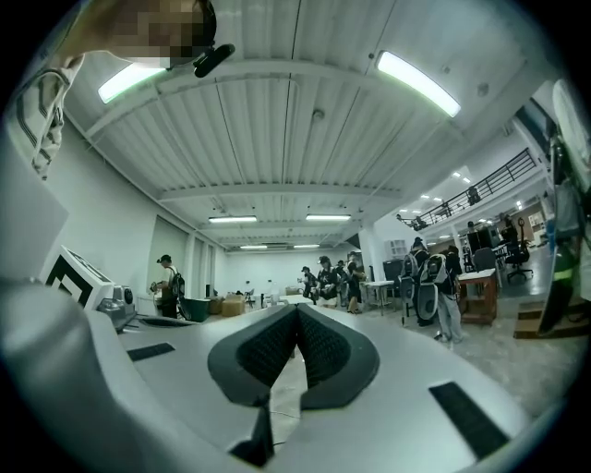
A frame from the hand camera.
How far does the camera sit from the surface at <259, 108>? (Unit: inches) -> 47.5 inches
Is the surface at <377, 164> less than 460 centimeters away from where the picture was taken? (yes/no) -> yes
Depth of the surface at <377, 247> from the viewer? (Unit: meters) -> 4.074 meters
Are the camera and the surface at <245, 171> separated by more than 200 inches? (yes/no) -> no
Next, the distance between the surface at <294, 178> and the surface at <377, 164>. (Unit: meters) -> 1.528 meters
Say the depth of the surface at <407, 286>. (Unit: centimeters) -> 199.6 centimeters
